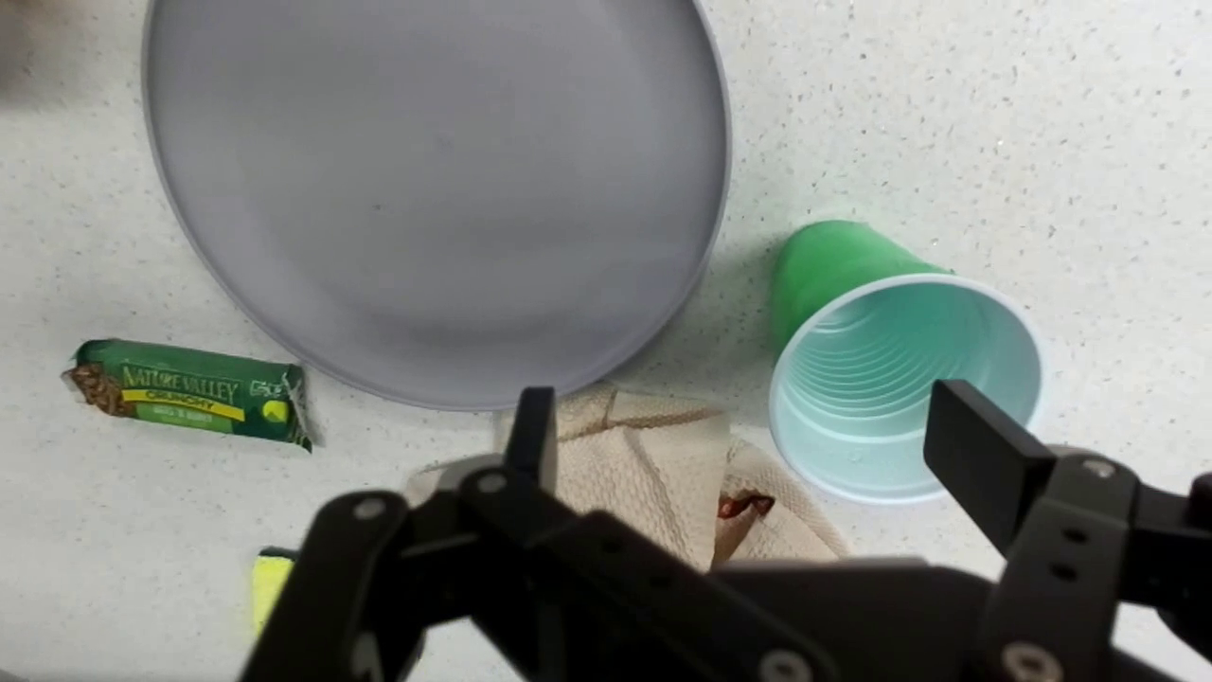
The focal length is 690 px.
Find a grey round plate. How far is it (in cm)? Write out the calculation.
Position in the image: (443, 159)
Opposite edges: (174, 204), (721, 204)
Apparent size = 721 - 174 = 547 px
Physical size ≈ 26.3 cm
Distance = focal length × physical size / apparent size = 690 × 26.3 / 547 = 33.2 cm
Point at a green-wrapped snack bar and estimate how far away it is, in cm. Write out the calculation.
Position in the image: (183, 386)
Opposite edges: (74, 366), (301, 408)
Apparent size = √((301 - 74)² + (408 - 366)²) = 231 px
Physical size ≈ 12.3 cm
Distance = focal length × physical size / apparent size = 690 × 12.3 / 231 = 36.7 cm
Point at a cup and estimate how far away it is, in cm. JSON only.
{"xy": [890, 325], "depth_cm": 32.3}
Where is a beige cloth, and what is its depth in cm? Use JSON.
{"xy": [654, 465], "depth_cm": 35.5}
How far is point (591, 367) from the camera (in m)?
0.364
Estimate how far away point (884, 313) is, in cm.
32.7
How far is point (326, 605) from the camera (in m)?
0.088
